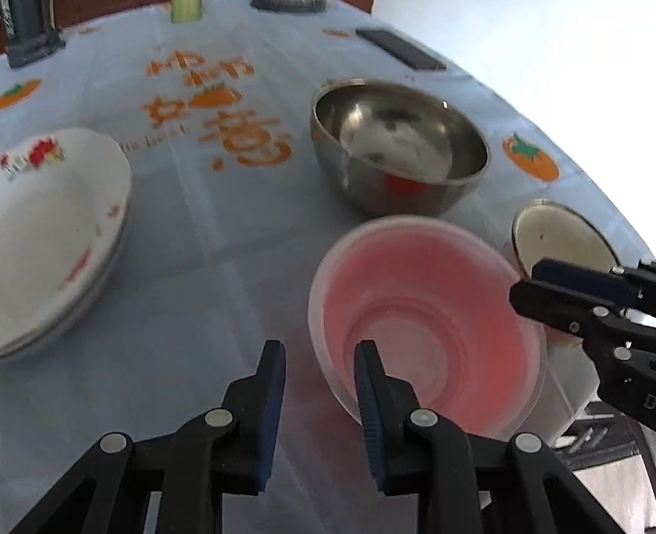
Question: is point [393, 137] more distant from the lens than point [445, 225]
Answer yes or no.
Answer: Yes.

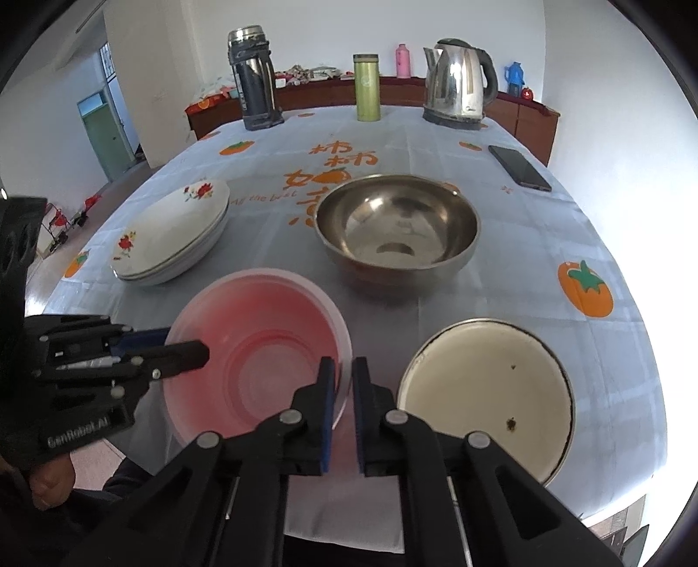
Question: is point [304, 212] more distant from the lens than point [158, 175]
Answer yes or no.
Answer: No.

